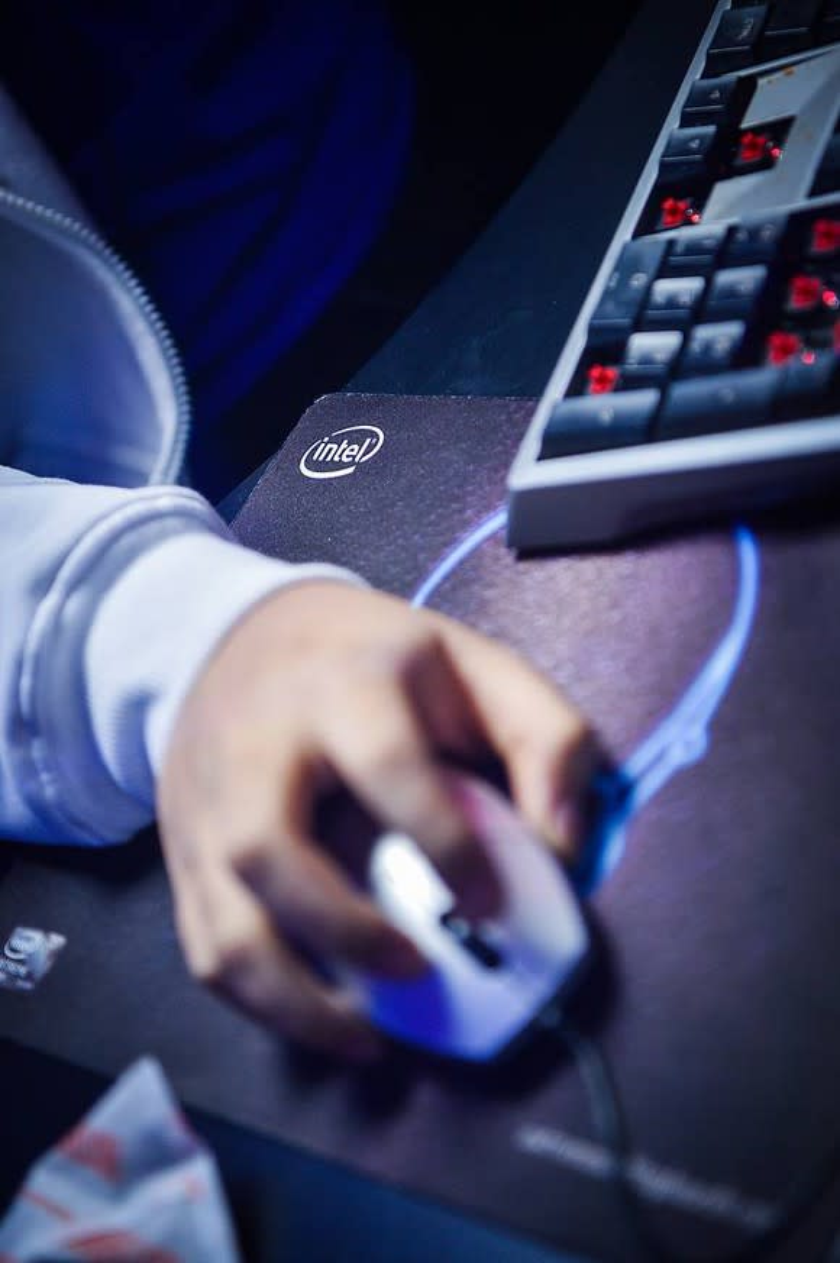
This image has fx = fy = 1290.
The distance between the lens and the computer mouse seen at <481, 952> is 39.1 centimetres.
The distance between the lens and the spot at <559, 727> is 40.1 centimetres.
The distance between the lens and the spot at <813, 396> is 45.5 centimetres.
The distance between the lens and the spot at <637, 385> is 49.9 centimetres.
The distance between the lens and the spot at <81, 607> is 50.9 centimetres.
